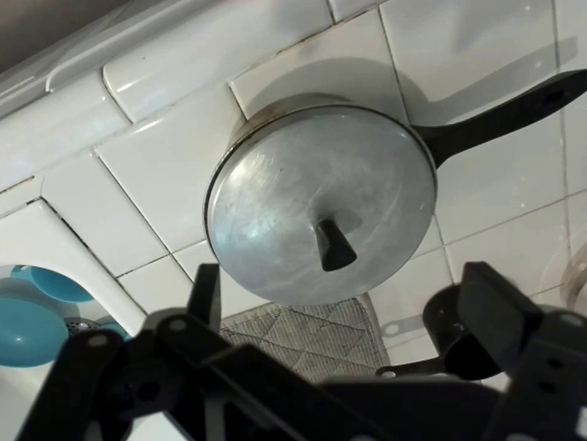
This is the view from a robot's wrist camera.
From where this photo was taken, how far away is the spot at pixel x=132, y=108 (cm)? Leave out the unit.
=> 30.7
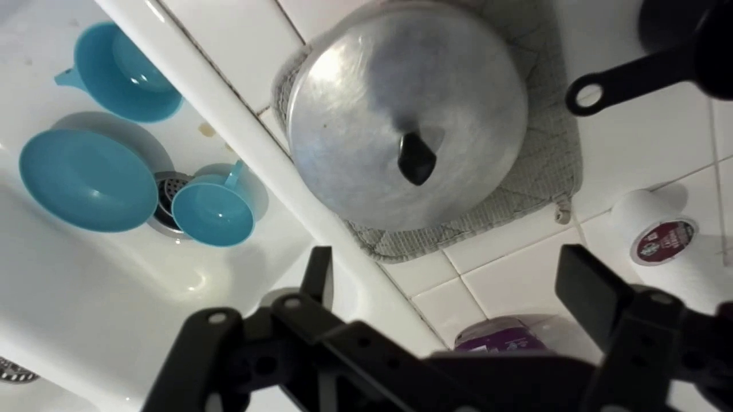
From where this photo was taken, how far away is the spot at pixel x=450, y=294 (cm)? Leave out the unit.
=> 40.3
